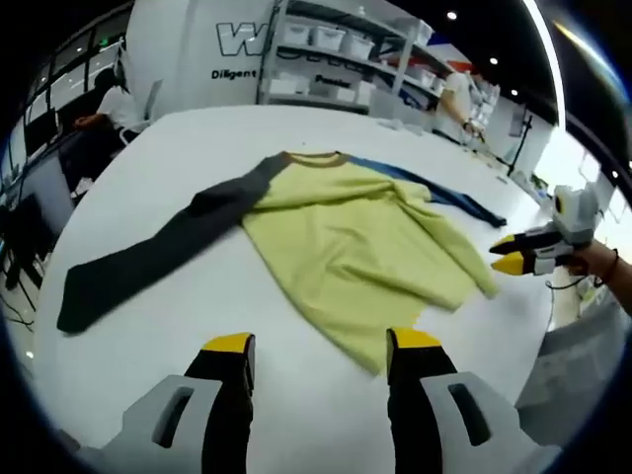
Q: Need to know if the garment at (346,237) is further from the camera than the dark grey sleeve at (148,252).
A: yep
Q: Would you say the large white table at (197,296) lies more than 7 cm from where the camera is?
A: yep
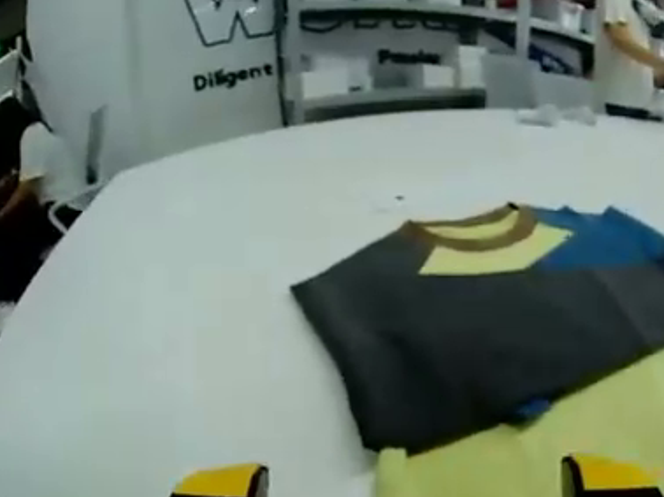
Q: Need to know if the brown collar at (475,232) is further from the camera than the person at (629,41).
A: nope
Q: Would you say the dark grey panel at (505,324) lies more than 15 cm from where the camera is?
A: yep
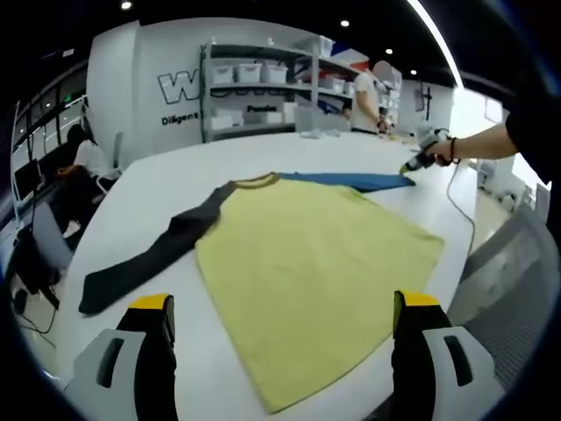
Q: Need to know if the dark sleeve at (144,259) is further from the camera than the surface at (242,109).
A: nope
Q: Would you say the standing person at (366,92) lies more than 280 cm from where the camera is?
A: nope
